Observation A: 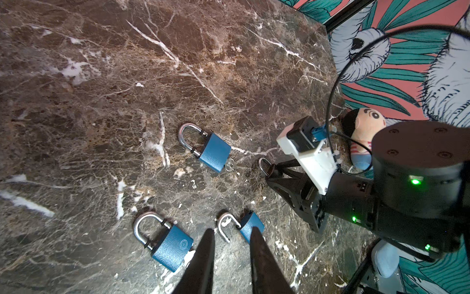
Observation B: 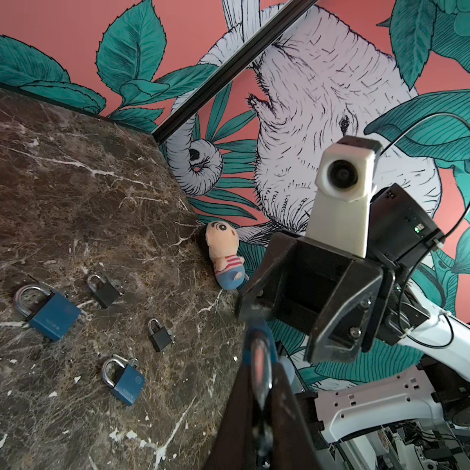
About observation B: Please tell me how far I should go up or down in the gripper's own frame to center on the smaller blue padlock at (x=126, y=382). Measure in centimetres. Shift 25.1 cm down to line up.
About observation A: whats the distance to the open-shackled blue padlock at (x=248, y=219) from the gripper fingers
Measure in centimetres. Estimated at 18.0 cm.
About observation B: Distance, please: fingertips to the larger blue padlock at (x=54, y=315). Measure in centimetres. I'd put it at 34.6 cm.
